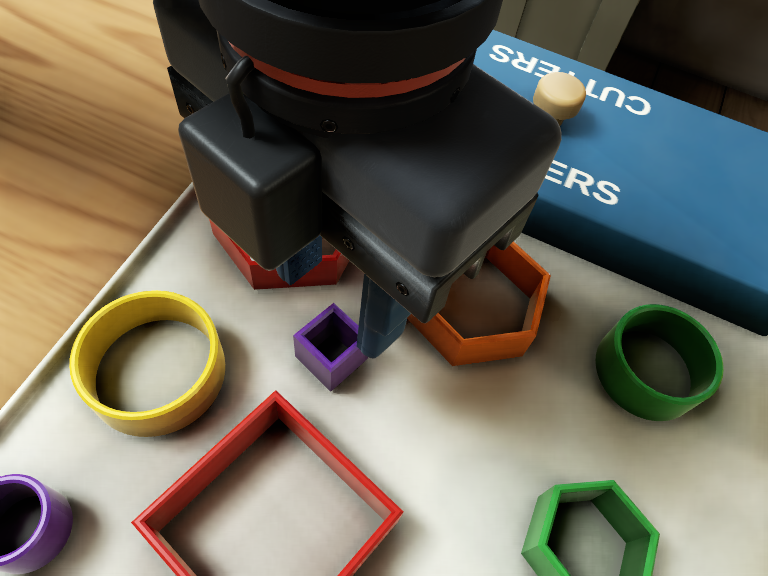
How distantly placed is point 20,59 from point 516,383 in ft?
1.265

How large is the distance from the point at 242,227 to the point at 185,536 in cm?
16.4

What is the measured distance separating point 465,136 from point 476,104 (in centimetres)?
1.2

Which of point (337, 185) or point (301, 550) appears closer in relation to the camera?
point (337, 185)

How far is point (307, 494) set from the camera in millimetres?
268

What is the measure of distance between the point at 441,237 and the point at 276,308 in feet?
0.641

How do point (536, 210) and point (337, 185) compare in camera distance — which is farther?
point (536, 210)

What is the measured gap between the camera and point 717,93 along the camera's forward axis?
5.898ft

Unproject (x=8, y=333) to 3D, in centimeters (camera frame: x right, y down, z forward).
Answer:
(-19.0, 2.3, 30.1)

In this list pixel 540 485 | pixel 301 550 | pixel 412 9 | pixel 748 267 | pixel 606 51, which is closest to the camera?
pixel 412 9

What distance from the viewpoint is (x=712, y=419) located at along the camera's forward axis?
11.96 inches

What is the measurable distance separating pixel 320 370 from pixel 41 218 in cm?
19.0

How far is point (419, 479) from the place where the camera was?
10.85 inches

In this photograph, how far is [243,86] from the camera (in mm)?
137

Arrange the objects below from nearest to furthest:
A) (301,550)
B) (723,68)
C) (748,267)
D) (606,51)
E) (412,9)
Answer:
(412,9) → (301,550) → (748,267) → (606,51) → (723,68)

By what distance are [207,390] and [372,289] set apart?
0.363 feet

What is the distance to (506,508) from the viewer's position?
0.272 m

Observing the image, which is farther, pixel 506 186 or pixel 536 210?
pixel 536 210

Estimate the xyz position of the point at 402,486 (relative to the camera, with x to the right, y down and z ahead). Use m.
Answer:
(0.008, 0.091, 0.273)

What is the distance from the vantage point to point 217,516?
26.0cm

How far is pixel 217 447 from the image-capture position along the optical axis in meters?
0.249

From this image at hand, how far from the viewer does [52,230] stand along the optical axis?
0.335 meters

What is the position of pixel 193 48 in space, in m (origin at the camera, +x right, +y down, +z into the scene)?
(-0.051, -0.065, 0.161)
